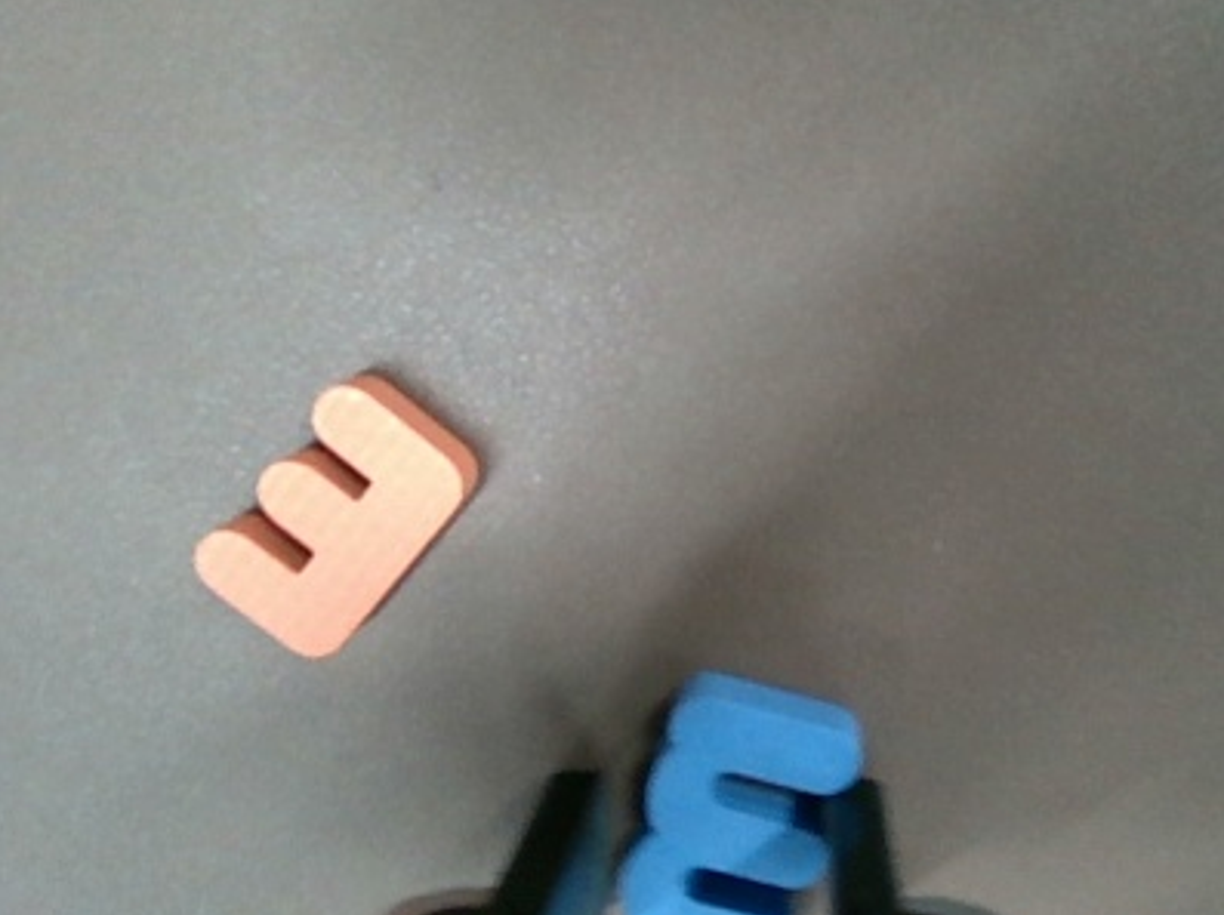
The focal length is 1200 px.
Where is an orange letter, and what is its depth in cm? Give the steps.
Location: (362, 500)
Endpoints: (254, 620), (425, 409)
Apparent span = √((425 - 254)² + (620 - 409)²) = 272 px
True span ≈ 3.3 cm
Depth = focal length × true span / apparent span = 1200 × 3.3 / 272 = 14.6 cm
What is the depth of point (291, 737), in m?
0.15
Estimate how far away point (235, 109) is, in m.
0.14
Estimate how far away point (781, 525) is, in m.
0.15
